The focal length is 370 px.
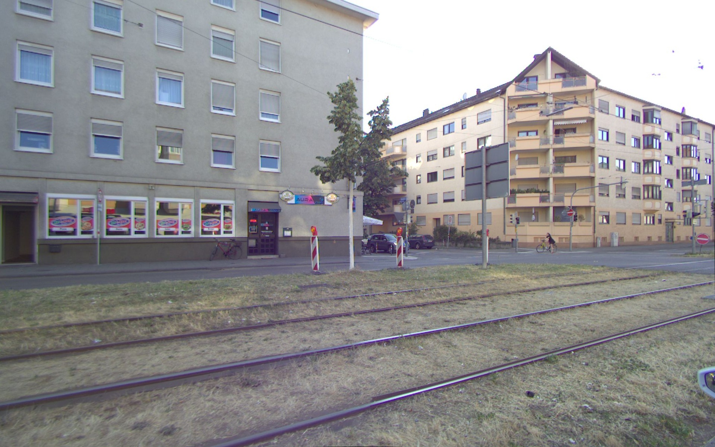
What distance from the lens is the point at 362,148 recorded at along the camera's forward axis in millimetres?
10531

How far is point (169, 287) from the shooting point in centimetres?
802

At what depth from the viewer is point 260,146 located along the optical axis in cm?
2029

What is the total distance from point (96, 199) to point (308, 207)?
10.2 metres

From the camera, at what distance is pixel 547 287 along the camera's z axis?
897cm

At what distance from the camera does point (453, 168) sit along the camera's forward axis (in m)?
45.2

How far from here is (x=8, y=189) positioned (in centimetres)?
1487

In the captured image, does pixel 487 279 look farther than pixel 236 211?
No

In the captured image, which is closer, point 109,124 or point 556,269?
point 556,269

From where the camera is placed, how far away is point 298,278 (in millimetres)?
9541

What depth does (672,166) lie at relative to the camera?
46328mm

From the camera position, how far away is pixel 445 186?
4630 cm

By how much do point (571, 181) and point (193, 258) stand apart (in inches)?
1435

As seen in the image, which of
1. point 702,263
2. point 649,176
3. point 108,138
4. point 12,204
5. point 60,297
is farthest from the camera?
point 649,176

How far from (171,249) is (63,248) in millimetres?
4151

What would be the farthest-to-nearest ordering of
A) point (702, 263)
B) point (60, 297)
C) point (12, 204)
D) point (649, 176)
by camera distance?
point (649, 176) > point (12, 204) > point (702, 263) > point (60, 297)

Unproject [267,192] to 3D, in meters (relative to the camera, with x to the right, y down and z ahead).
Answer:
(-5.19, -1.81, 20.42)

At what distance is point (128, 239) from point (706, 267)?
76.5 feet

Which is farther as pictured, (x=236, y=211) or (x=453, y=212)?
(x=453, y=212)

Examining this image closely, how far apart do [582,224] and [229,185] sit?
110 feet

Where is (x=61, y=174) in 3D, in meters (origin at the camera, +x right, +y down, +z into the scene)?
(-12.80, -2.14, 15.70)

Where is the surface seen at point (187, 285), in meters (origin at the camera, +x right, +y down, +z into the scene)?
(-3.89, 1.29, 8.24)

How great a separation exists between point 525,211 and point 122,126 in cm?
3602
